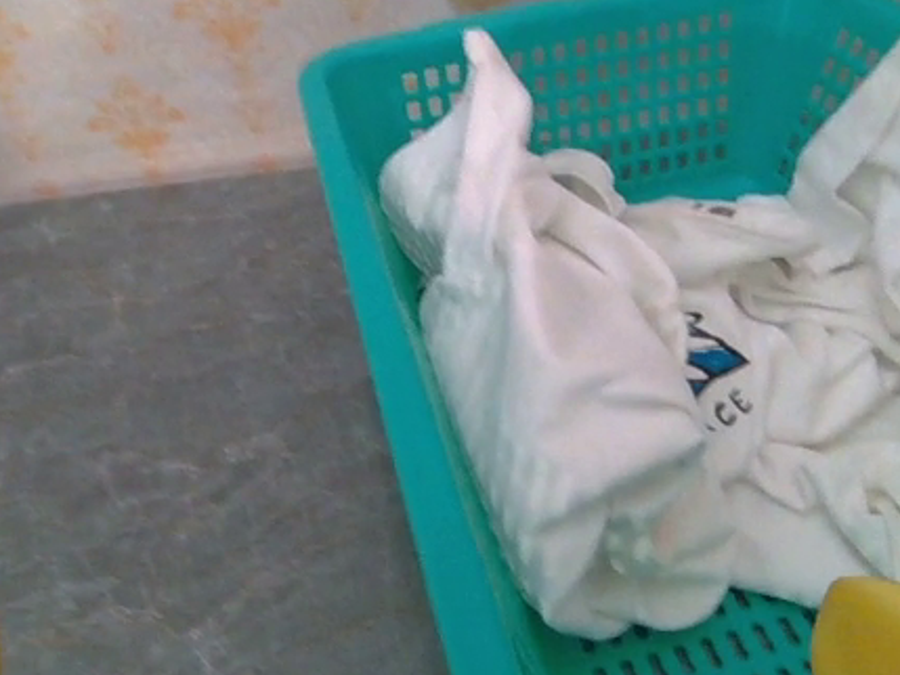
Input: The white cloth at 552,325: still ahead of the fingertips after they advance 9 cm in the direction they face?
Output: yep
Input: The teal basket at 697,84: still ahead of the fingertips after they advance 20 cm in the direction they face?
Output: yep
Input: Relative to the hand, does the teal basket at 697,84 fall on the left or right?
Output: right
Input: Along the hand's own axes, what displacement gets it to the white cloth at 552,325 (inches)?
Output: 1.7 right, 1.4 down and 5.7 forward
